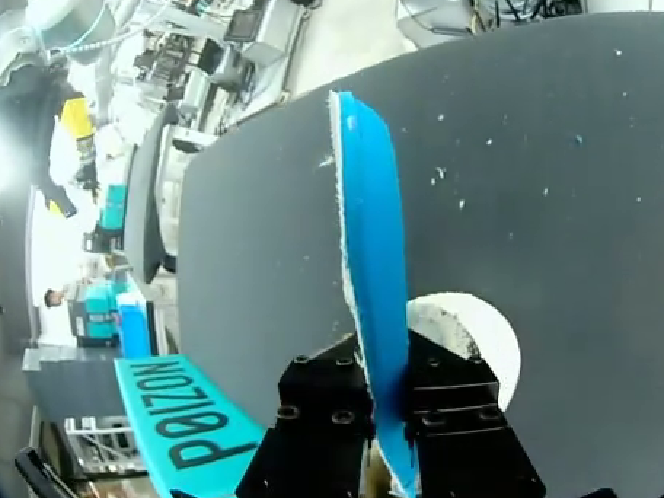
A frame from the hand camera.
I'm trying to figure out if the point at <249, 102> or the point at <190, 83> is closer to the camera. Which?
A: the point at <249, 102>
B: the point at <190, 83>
A: the point at <249, 102>
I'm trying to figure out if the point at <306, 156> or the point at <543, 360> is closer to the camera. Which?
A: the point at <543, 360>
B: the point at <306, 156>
A: the point at <543, 360>
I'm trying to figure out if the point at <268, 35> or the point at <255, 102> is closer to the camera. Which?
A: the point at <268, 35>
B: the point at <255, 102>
A: the point at <268, 35>
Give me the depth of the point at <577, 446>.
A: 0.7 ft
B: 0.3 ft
B: 0.3 ft
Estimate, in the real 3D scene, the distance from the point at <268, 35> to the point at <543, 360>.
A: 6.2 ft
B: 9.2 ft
A: 6.2 ft
